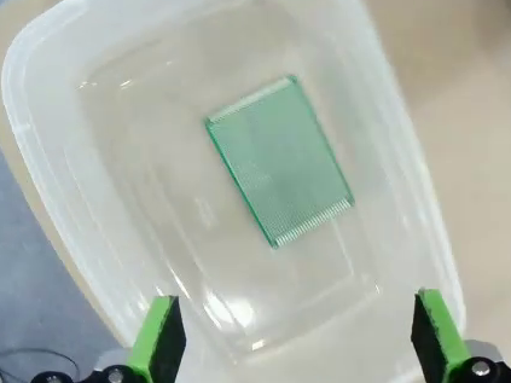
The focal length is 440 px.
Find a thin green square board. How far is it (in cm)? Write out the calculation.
Location: (268, 138)
Edges: (248, 95), (314, 227)
Span in the image = √((314 - 248)² + (227 - 95)²) = 148 px
Physical span ≈ 12.0 cm
Distance from the camera = focal length × physical span / span in the image = 440 × 12.0 / 148 = 35.7 cm
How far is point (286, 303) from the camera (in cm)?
36.7
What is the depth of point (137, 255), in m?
0.328
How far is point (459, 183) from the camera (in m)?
0.392
